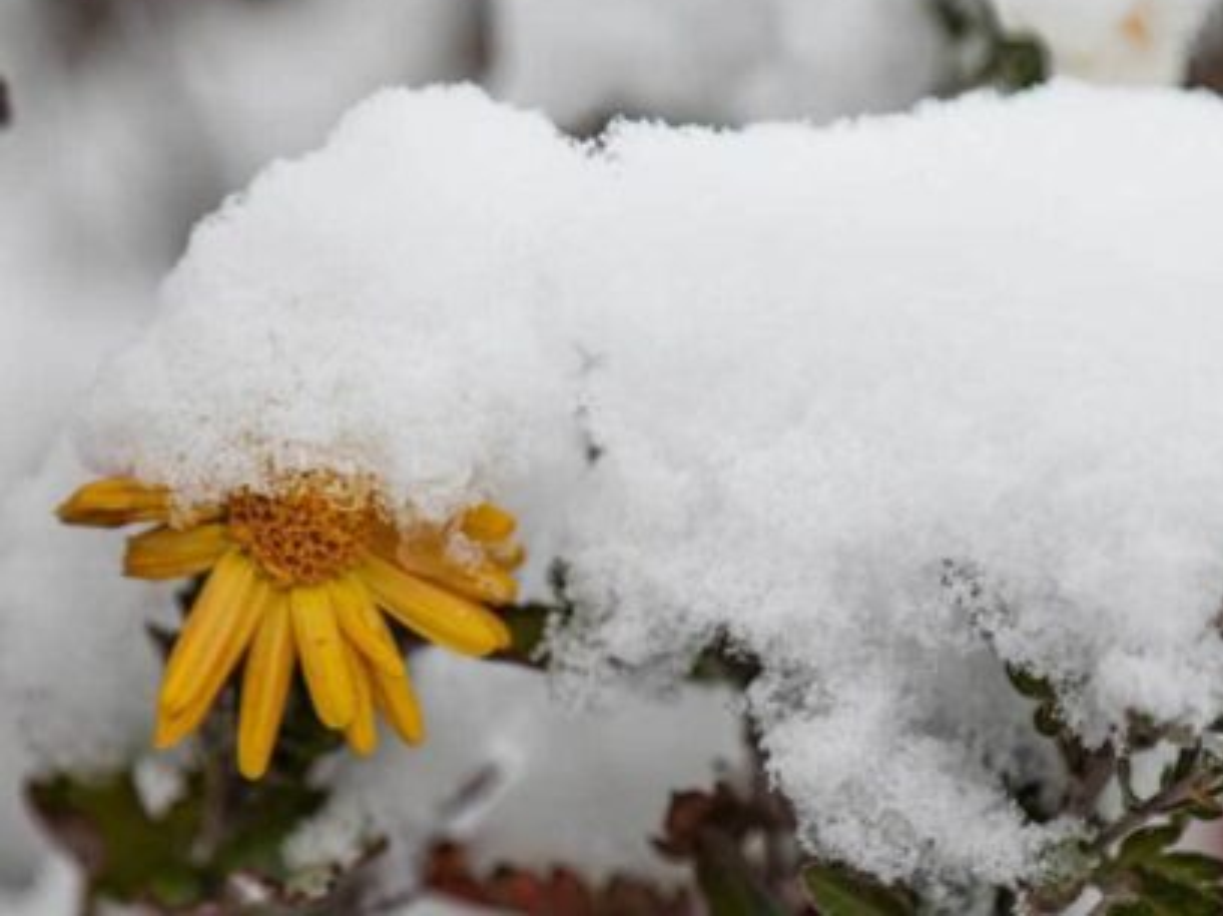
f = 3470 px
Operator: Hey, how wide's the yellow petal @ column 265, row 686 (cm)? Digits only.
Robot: 0.4
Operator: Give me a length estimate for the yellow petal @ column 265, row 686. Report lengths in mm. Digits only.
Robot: 17
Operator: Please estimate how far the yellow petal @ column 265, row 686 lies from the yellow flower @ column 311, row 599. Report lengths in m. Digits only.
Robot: 0.010
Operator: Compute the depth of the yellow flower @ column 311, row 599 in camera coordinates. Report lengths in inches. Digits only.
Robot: 12.9
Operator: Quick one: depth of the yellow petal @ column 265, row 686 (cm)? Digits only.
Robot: 32.3
